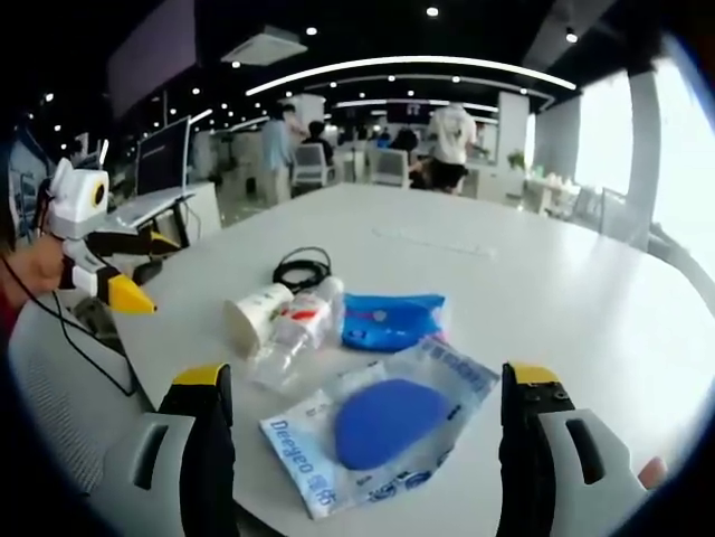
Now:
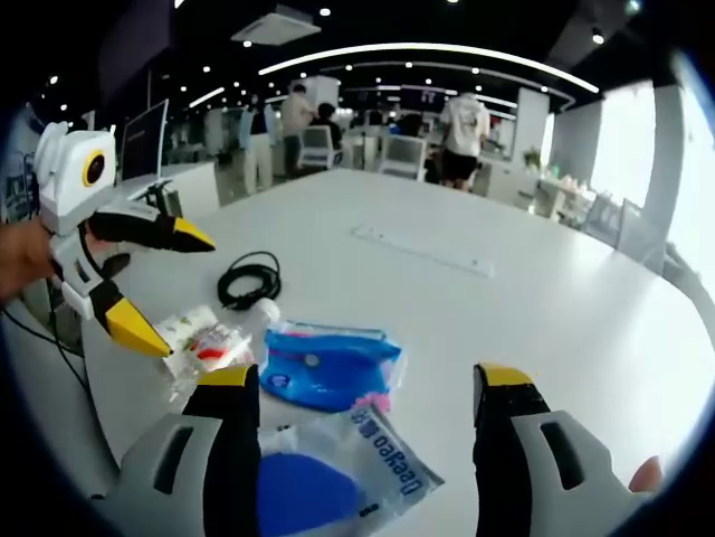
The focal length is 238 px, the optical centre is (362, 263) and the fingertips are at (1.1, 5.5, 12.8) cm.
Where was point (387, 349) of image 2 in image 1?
[435, 299]
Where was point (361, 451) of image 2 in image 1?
[435, 368]
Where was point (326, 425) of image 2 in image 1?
[405, 356]
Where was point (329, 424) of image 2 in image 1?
[406, 355]
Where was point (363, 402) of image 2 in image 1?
[427, 338]
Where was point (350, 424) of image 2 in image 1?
[422, 352]
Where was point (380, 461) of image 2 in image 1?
[451, 371]
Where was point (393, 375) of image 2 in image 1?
[443, 318]
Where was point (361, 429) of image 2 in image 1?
[431, 353]
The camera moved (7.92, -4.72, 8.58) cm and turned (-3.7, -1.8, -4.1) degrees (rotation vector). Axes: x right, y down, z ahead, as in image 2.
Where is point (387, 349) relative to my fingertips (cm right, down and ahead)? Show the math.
Same point in image 1: (435, 299)
Lens distortion: small
With the camera's turn undone = (435, 299) rotated by (3.7, 1.8, 4.1) degrees = (440, 289)
Shift in y = 289 − 349 = -60 px
Pixels from centre = 289 − 263 = 26 px
Depth = (focal length × move down − pixels from centre × move ahead) ÷ shift = (238 × (-4.72) − 26 × 8.58) ÷ (-60) = (-1123.36 − 223.08) ÷ (-60) = -1346.44 ÷ (-60) = 22.4 cm
Right of the camera ≈ 2.5 cm
Down from the camera ≈ 8.5 cm
From the fingertips = (right, down, depth) − fingertips = (2.5, 8.5, 22.4) − (1.1, 5.5, 12.8) = (1.4, 3.0, 9.6) cm
Between the fingers? no
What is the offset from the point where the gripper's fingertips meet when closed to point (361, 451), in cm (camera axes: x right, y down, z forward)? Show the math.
Same point in image 1: (435, 368)
Lens distortion: too large to triangulate
Estimated depth ≈ 14.6 cm
Right of the camera ≈ -0.1 cm
Down from the camera ≈ 15.0 cm
From the fingertips = (right, down, depth) − fingertips = (-0.1, 15.0, 14.6) − (1.1, 5.5, 12.8) = (-1.2, 9.5, 1.8) cm
Between the fingers? no
